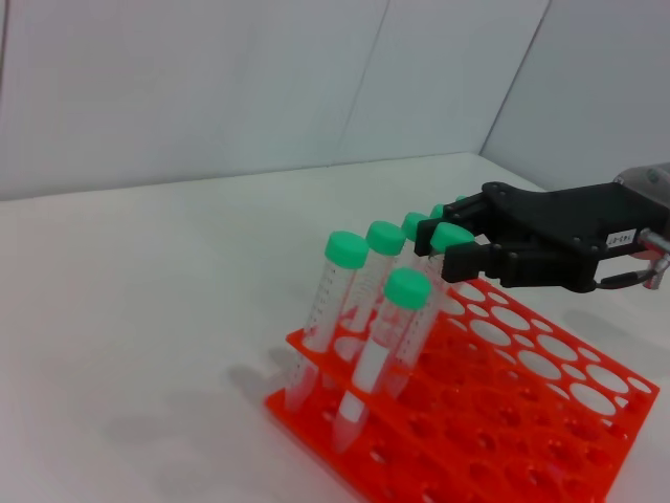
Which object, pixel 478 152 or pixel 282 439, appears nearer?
pixel 282 439

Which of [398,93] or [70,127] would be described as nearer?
[70,127]

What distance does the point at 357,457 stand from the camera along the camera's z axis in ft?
1.156

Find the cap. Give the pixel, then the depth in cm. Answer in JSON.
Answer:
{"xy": [452, 236], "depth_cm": 33.7}

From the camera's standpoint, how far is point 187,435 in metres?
0.337

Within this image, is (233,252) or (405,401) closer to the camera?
(405,401)

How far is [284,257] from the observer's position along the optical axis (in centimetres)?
53.5

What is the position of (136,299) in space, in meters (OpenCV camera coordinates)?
(-0.126, 0.030, 0.422)

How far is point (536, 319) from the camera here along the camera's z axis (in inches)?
18.31

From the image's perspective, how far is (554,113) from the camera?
0.963 meters

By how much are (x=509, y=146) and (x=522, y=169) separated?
43 mm

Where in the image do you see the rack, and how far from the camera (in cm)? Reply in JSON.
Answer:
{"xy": [523, 418], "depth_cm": 36.1}

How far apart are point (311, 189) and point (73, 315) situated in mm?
343

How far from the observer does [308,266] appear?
1.754 ft

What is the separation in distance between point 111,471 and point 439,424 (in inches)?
6.43

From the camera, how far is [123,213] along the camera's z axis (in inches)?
20.06

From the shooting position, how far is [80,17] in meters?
0.437

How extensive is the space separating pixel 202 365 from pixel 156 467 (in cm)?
8.3

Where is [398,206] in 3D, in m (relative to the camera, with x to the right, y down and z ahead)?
(0.080, -0.054, 0.723)
